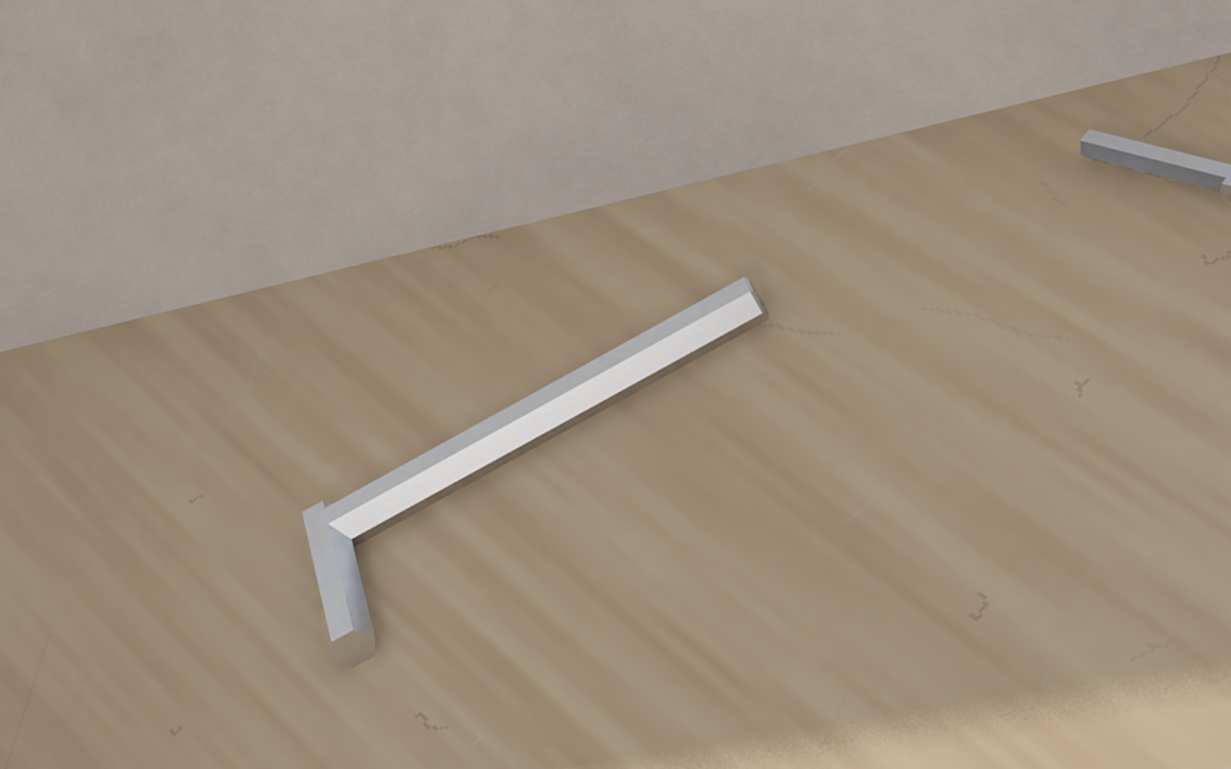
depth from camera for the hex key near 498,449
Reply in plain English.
Estimated at 56.2cm.
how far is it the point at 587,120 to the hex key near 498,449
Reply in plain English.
Close to 5.9cm.
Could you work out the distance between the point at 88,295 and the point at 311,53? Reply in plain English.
Roughly 8.0cm in a straight line.
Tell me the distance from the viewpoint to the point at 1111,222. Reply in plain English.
Roughly 53.7cm.
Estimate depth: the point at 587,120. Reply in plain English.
58.4cm from the camera.
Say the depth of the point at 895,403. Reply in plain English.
Roughly 53.3cm from the viewpoint.
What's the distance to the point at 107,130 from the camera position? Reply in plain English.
Close to 60.4cm.
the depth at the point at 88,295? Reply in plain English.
I'd estimate 63.7cm.
